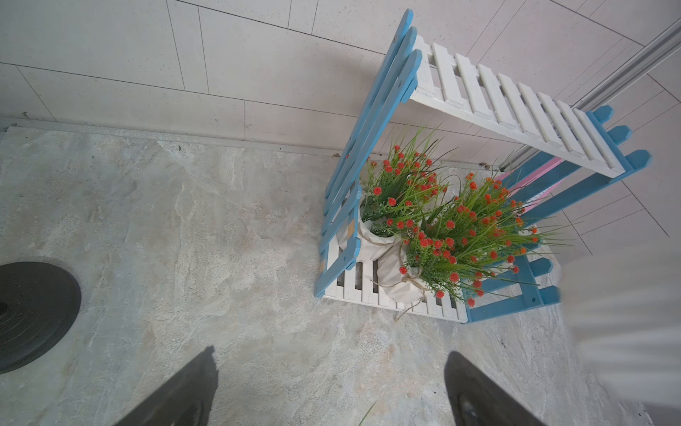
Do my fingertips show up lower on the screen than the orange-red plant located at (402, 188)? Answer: Yes.
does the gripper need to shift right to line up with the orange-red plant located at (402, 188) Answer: Yes.
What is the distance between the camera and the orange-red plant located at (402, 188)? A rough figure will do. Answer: 12 inches.
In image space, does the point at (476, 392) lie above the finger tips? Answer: No.
